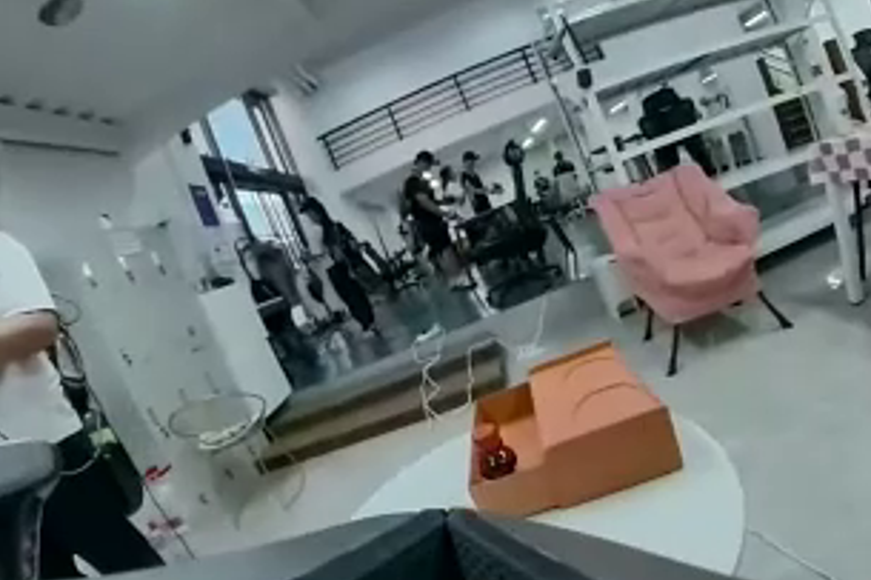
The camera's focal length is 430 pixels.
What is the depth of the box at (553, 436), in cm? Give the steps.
Actual size ≈ 22.3 cm
Opposite edges: (470, 467), (656, 400)
Size in the image = √((656 - 470)² + (467 - 400)²) = 198 px
Depth = focal length · actual size / size in the image = 430 · 22.3 / 198 = 48.4 cm
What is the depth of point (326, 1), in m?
2.796
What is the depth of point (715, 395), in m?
1.591
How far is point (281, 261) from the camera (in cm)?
467.8
